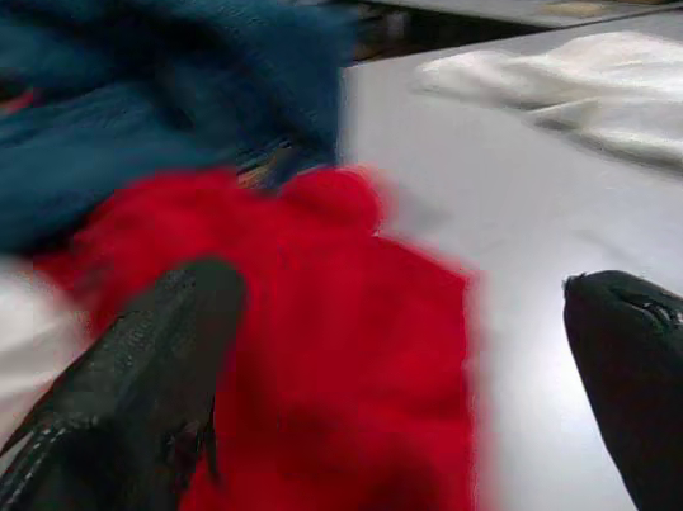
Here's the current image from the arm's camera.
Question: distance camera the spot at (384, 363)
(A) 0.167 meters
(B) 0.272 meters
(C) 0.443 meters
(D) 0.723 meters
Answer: (A)

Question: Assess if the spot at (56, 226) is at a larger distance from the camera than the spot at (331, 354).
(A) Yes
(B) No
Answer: (A)

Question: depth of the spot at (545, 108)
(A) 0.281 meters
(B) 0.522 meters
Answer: (B)

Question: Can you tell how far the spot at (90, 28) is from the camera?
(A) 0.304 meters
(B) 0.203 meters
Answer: (A)

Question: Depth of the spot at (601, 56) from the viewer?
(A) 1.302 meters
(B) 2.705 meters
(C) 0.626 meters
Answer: (C)

